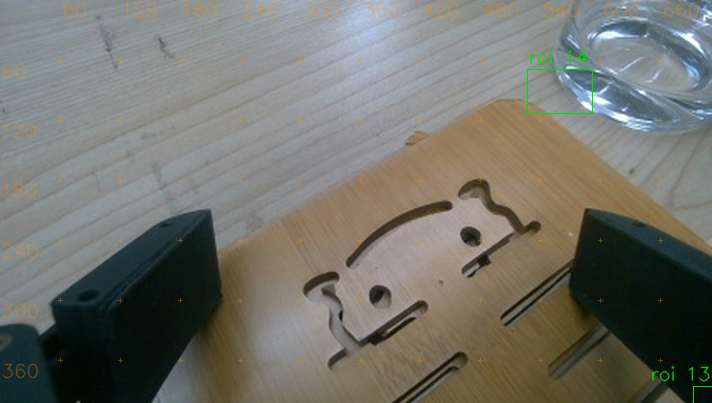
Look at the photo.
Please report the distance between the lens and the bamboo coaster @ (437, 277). ~9 centimeters.
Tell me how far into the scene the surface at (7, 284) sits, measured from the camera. ~11 centimeters.
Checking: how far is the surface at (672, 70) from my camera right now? ~14 centimeters.
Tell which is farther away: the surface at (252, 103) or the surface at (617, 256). The surface at (252, 103).
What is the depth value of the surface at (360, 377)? ~8 centimeters.
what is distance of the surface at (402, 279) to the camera ~9 centimeters.
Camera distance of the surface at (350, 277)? ~9 centimeters.
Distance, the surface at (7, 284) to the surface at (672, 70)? ~24 centimeters.
